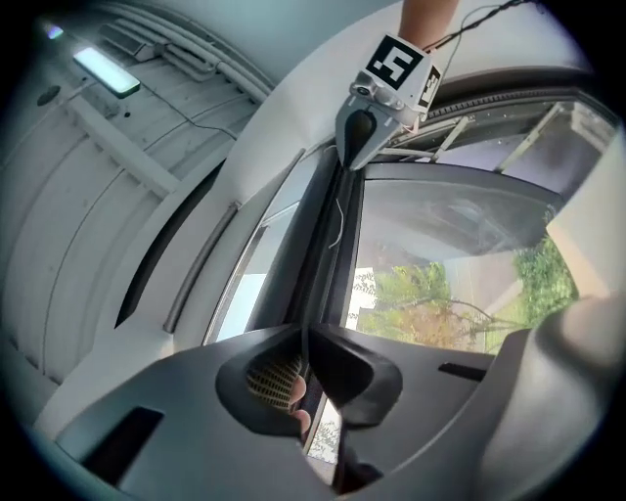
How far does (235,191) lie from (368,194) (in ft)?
2.319

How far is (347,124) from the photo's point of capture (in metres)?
0.185

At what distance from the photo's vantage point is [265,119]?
1.245ft

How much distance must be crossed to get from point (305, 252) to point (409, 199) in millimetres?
311

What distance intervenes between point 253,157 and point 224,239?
1.258 ft

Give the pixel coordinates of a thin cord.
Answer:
(341, 223)

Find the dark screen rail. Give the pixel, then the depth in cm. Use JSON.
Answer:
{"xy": [322, 250], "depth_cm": 20.6}

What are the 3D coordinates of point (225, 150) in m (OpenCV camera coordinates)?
(-0.668, -0.780, 0.926)

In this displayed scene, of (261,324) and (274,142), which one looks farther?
(274,142)

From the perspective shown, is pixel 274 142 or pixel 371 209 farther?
pixel 274 142

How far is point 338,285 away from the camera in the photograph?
205mm

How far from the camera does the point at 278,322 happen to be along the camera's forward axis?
16.4 centimetres

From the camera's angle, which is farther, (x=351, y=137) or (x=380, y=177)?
(x=380, y=177)

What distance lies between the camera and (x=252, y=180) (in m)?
0.641

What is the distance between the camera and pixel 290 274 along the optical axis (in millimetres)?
194

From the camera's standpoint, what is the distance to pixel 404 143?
301 mm

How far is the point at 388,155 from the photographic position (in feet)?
1.113

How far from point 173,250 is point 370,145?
0.873 meters

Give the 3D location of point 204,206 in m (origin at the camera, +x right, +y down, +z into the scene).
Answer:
(-0.600, -0.246, 0.712)
